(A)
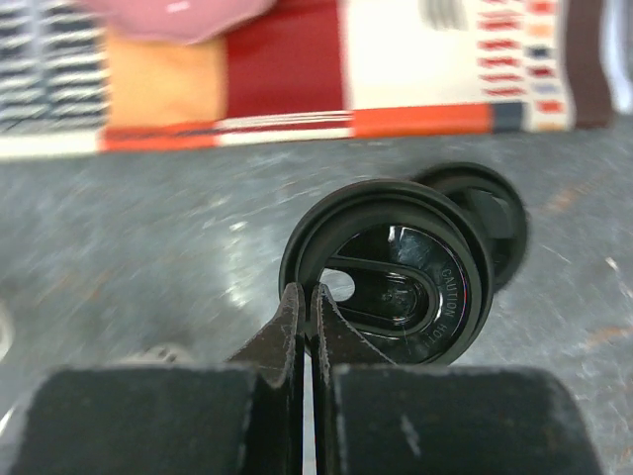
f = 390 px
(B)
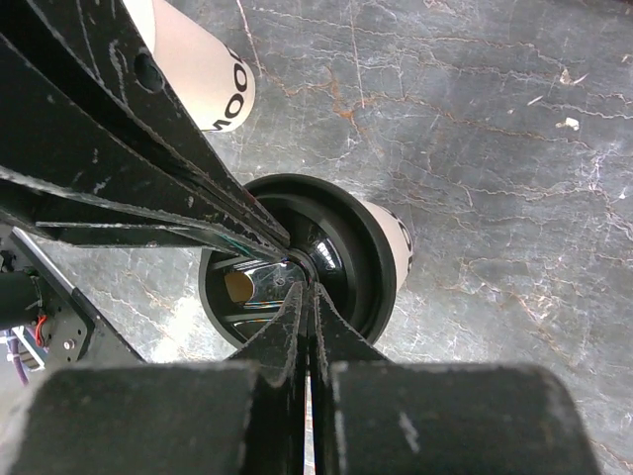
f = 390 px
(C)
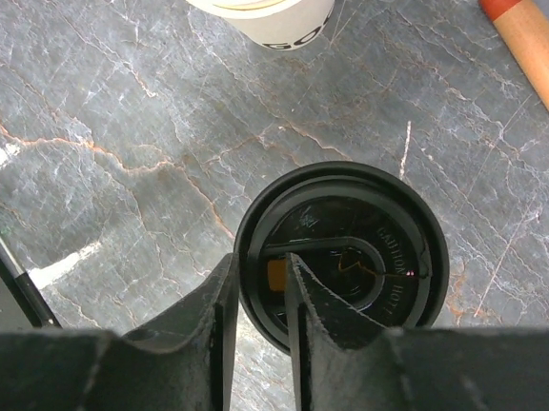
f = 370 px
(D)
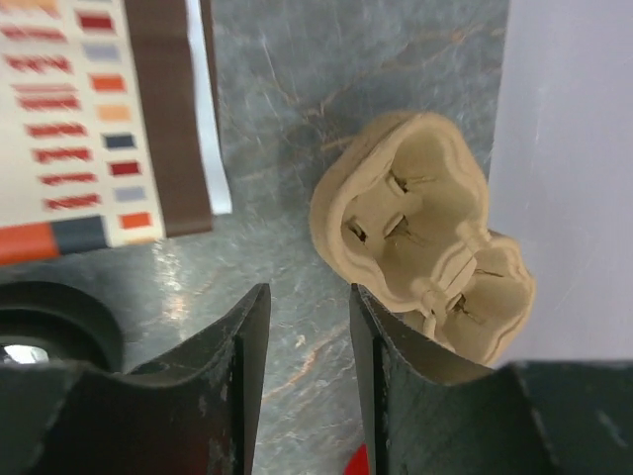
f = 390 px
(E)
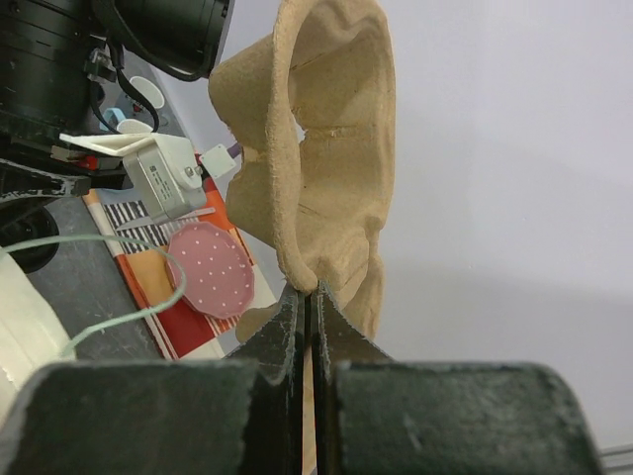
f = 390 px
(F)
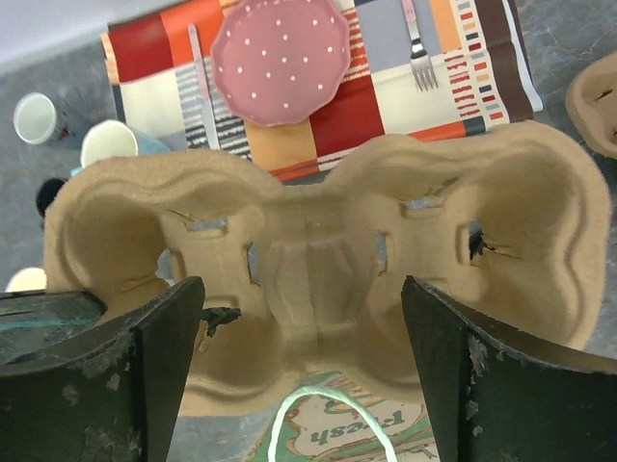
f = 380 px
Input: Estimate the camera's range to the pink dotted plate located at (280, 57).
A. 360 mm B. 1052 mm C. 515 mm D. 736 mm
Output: C
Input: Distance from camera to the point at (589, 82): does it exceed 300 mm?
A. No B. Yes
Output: B
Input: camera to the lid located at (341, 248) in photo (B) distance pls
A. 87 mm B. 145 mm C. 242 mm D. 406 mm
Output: B
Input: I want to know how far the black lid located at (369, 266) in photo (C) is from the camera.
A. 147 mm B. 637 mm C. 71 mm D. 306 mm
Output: A
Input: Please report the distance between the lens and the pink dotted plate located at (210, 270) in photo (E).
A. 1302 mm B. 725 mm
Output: B
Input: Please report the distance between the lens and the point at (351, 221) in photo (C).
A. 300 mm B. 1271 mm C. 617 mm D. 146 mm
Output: D
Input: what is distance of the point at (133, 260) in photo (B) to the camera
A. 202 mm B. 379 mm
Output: B
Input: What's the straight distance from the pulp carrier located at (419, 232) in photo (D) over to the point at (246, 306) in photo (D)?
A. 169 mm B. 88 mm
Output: A
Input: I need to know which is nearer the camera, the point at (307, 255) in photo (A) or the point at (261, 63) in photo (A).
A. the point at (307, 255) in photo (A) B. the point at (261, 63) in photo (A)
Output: A
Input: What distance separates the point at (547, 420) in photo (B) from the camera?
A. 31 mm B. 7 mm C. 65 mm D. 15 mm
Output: A
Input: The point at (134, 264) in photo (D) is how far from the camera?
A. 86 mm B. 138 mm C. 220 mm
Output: C
